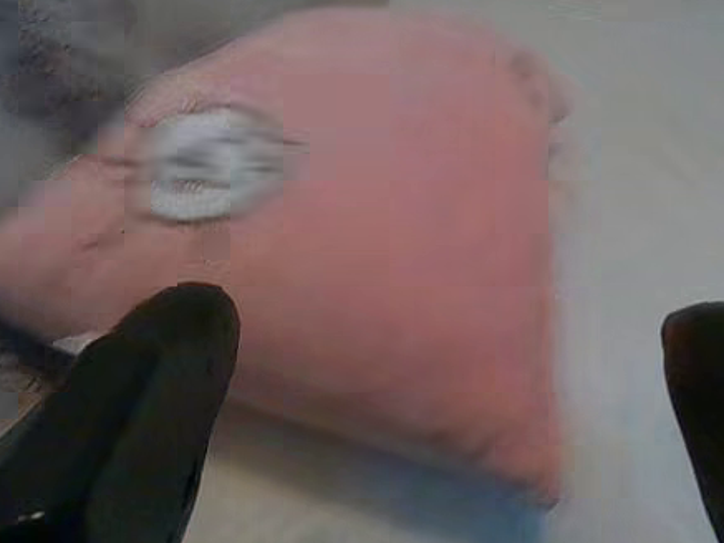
Of the spot at column 419, row 282 and the spot at column 88, row 35, the more remote from the camera is the spot at column 88, row 35.
From the viewpoint of this photo, the spot at column 401, row 343 is 10.6 in away.
From the viewpoint of this photo, the spot at column 625, row 459 is 12.8 in away.
The spot at column 277, row 100 has a depth from the camera of 13.8 in.
The camera sees the spot at column 184, row 383 at a depth of 3.2 in.
The scene depth at the spot at column 554, row 442 is 11.0 in.
The spot at column 625, row 459 lies at a distance from the spot at column 88, row 35 of about 14.4 in.
